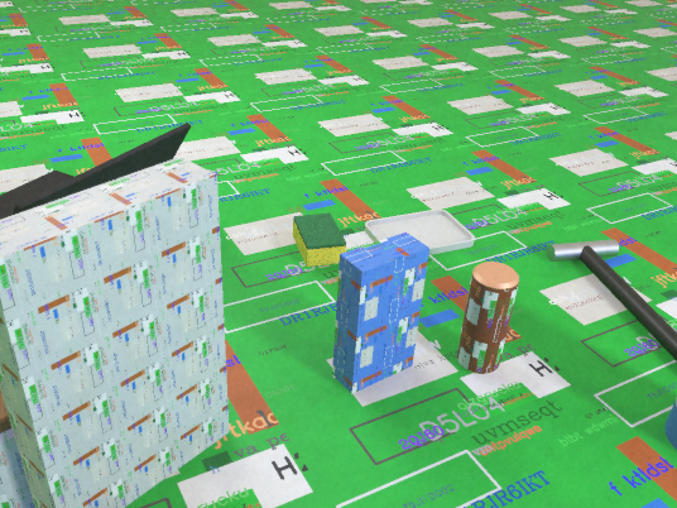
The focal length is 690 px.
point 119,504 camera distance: 641 mm
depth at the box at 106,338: 548 mm
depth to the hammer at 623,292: 964 mm
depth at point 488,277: 773 mm
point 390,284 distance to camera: 740 mm
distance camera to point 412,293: 771 mm
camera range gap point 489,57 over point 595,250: 933 mm
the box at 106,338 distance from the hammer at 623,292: 718 mm
